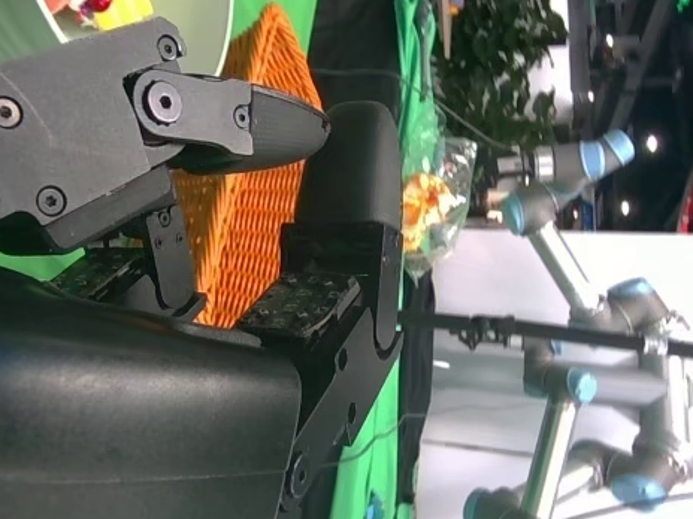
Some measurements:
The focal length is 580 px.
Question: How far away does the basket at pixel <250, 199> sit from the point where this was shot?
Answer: Roughly 55.5 cm.

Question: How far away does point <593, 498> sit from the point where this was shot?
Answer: Roughly 170.6 cm.

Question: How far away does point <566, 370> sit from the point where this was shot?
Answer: Roughly 143.1 cm.

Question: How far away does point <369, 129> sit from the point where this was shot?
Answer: Roughly 15.9 cm.

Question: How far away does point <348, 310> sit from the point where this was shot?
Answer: Roughly 14.2 cm.

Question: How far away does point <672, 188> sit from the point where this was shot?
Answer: Roughly 547.1 cm.

